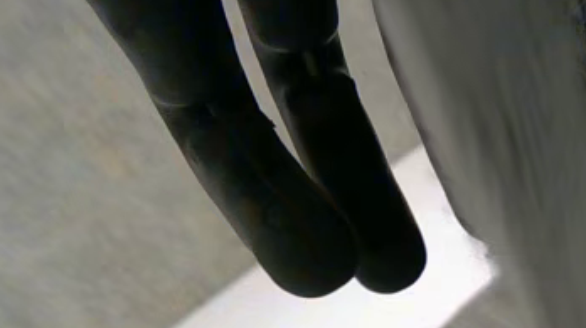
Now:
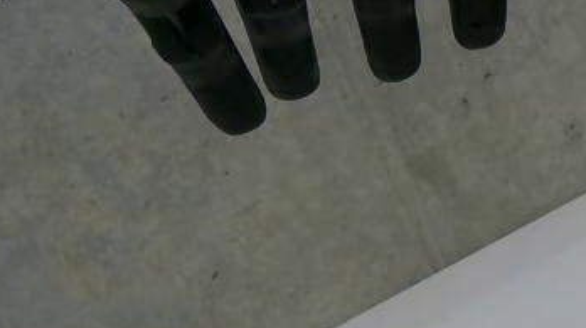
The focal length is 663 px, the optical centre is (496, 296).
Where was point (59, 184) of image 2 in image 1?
[71, 57]
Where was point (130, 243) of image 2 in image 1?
[156, 114]
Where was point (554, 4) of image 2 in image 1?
out of view
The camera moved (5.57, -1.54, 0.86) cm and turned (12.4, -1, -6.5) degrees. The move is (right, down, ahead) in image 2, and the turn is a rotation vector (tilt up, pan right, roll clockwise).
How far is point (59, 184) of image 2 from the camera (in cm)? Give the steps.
Match in image 1: (71, 57)
Lens distortion: too large to triangulate
Depth ≈ 55.8 cm
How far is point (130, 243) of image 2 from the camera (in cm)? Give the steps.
Match in image 1: (156, 114)
Lens distortion: small
Corrected for the turn = (156, 114) rotated by (-12.4, 1, 6.5) degrees = (197, 228)
Disparity in x = 197 − 130 = 67 px
Pixels from centre = 197 − 496 = -299 px
Depth = (focal length × move right − pixels from centre × move ahead) ÷ disparity = (663 × 5.57 − (-299) × 0.86) ÷ 67 = (3692.91 − (-257.14)) ÷ 67 = 3950.05 ÷ 67 = 59.0 cm
